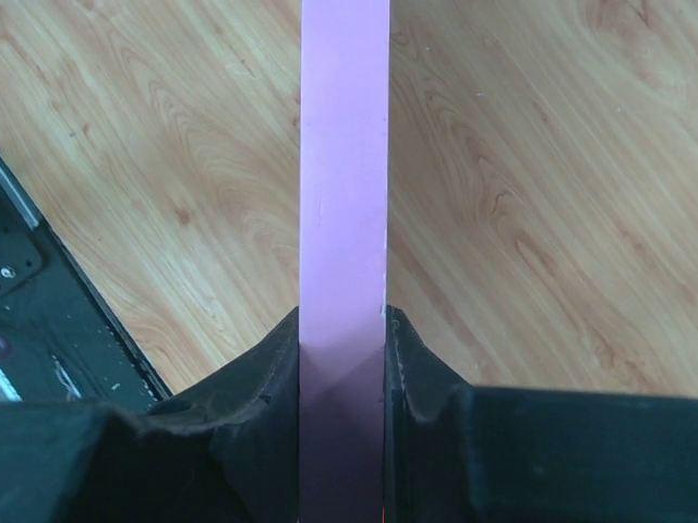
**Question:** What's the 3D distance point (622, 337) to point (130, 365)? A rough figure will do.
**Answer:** 47 cm

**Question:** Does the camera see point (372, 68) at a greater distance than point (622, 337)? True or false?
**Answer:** false

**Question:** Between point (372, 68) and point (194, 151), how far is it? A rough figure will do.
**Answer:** 38 cm

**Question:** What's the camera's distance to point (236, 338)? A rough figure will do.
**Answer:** 46 cm

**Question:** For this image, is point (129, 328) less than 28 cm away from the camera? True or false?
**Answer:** false

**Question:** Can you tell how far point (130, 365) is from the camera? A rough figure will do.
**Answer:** 47 cm

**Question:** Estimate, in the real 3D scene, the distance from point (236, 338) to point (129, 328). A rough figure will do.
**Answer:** 11 cm

